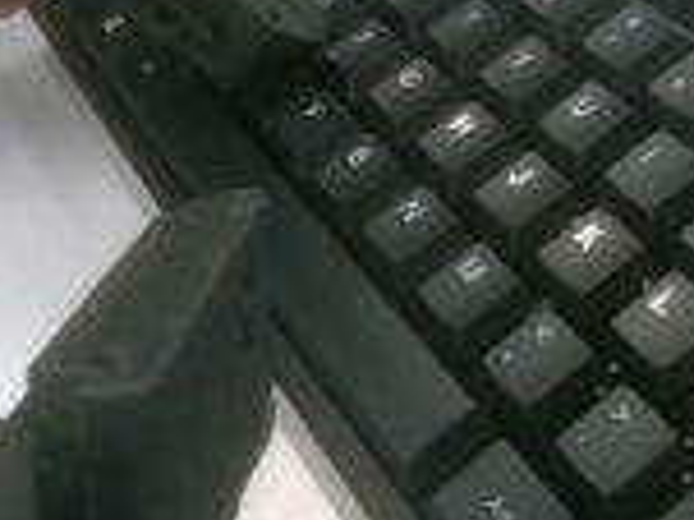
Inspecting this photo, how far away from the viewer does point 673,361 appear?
0.15 metres

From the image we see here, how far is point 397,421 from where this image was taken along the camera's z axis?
0.530 ft

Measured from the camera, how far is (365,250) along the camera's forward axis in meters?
0.19

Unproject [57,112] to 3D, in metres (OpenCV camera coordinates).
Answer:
(-0.075, -0.039, 0.269)

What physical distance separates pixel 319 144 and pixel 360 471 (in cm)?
7.0

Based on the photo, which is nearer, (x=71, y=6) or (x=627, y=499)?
(x=627, y=499)

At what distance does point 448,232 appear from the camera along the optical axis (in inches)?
7.02

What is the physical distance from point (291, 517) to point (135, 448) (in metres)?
0.11

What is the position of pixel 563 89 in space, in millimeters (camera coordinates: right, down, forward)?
(42, -33, 190)

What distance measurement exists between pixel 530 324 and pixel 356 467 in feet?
0.12

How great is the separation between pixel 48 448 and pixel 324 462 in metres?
0.11

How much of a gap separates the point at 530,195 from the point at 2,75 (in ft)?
0.57

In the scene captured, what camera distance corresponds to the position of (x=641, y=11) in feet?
0.62

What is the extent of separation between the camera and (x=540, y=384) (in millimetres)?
154

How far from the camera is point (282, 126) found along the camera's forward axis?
210mm

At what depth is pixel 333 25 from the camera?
0.22m

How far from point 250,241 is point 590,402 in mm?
79

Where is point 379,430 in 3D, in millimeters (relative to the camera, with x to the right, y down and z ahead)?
(6, 27, 163)

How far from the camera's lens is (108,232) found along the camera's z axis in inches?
9.31
